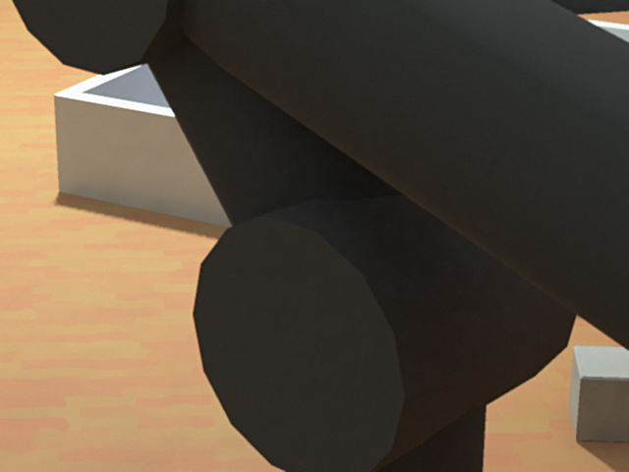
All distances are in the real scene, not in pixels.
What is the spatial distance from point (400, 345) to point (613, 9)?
0.647 m

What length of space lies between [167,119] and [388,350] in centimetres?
58.8

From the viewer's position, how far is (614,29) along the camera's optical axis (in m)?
1.382

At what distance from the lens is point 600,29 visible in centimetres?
52.6

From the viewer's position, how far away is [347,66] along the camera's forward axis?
1.822ft

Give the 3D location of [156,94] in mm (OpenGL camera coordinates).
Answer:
(-124, 111, -1292)

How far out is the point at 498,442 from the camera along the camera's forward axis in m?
0.874

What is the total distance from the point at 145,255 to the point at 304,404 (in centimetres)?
49.4

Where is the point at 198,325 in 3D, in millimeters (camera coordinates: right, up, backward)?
(-47, -36, -659)

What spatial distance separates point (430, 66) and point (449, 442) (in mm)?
185

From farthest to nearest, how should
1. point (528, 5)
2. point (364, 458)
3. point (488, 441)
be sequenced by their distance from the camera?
1. point (488, 441)
2. point (364, 458)
3. point (528, 5)

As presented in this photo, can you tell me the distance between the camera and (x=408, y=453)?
2.123 ft

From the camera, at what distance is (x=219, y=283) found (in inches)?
25.33

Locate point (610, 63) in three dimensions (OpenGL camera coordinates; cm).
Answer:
(9.1, 5.3, -50.3)

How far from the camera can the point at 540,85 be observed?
0.504 metres

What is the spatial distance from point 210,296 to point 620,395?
301mm

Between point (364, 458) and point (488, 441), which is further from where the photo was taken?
point (488, 441)

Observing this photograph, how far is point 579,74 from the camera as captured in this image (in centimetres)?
50.3

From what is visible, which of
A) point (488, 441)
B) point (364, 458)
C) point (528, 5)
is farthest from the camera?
point (488, 441)

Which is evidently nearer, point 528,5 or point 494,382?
point 528,5

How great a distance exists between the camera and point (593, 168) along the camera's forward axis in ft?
1.584

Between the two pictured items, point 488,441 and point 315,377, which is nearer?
point 315,377

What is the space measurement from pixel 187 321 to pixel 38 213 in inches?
8.48
